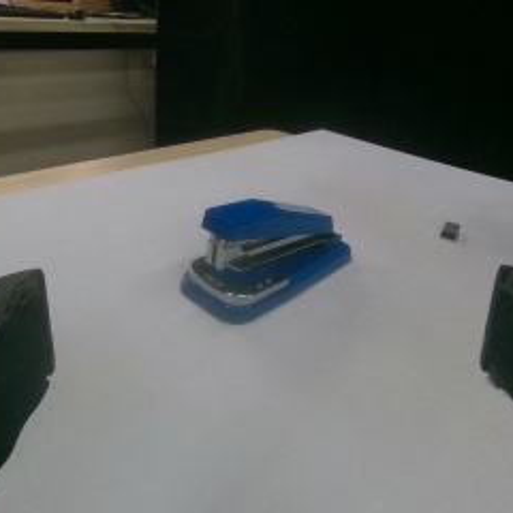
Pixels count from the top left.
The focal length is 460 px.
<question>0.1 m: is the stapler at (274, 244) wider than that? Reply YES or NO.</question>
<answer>NO</answer>
